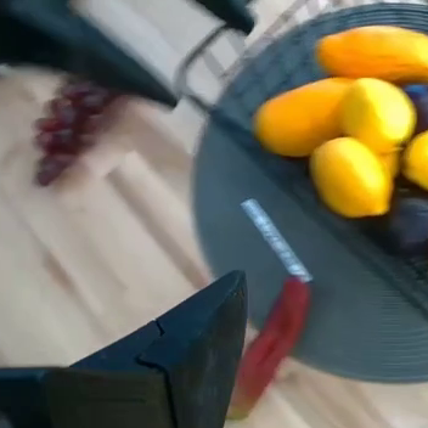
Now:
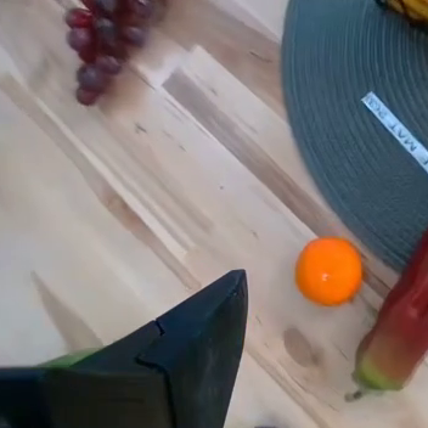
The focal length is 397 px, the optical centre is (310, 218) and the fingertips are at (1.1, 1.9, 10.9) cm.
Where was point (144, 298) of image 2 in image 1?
[65, 346]
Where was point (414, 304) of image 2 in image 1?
[259, 354]
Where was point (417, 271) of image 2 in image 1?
[264, 330]
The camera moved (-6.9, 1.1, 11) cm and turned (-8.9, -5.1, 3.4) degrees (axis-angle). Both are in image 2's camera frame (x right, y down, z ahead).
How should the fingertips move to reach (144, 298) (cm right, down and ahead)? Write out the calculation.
In image 1: (65, 346)
Lens distortion: small, but the shift is too small to rely on once the turn is undone
Depth ≈ 30.5 cm
Right of the camera ≈ -12.9 cm
Down from the camera ≈ 6.2 cm
Offset = (right, down, depth) − fingertips = (-12.9, 6.2, 30.5) − (1.1, 1.9, 10.9) = (-14.0, 4.3, 19.6) cm
Would closing now pinch that exact spot? no
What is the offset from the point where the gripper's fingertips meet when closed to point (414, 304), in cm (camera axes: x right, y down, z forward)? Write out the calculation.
In image 1: (259, 354)
Lens distortion: small
With the camera's turn undone = (259, 354) rotated by (8.9, 5.1, -3.4) degrees = (302, 289)
Parallax in x = 302 − 414 = -112 px
Pixels from centre = 302 − 310 = -8 px
Depth = (focal length × move right − pixels from centre × move ahead) ÷ parallax = (397 × (-6.9) − (-8) × 11) ÷ (-112) = (-2739.3 − (-88)) ÷ (-112) = -2651.3 ÷ (-112) = 23.7 cm
Right of the camera = (x − centre x) × depth ÷ focal length = (414 − 310) × 23.7 ÷ 397 = 6.2 cm
Down from the camera = (y − centre y) × depth ÷ focal length = (304 − 218) × 23.7 ÷ 397 = 5.1 cm
Offset = (right, down, depth) − fingertips = (6.2, 5.1, 23.7) − (1.1, 1.9, 10.9) = (5.1, 3.2, 12.8) cm
Would closing now pinch that exact spot? no
